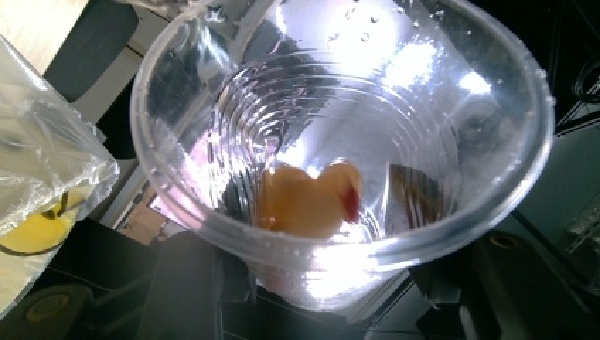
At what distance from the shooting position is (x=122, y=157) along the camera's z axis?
2.767ft

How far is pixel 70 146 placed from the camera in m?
0.210

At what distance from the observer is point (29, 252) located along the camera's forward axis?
25.0 cm

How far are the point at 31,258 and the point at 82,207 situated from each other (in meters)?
0.059

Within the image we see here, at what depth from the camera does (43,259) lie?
258mm

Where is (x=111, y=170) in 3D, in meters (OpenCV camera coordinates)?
(-0.154, 0.001, 0.251)

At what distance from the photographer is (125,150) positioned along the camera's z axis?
839mm

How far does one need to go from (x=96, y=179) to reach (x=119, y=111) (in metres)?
0.704

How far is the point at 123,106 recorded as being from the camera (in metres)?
0.838

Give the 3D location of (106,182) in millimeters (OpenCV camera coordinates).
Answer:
(-160, 10, 254)

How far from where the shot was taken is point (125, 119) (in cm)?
83.4

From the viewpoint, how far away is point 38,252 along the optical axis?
253 millimetres

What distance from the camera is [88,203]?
0.255m

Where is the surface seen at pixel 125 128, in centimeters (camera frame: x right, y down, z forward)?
(-47.4, -11.3, 83.3)
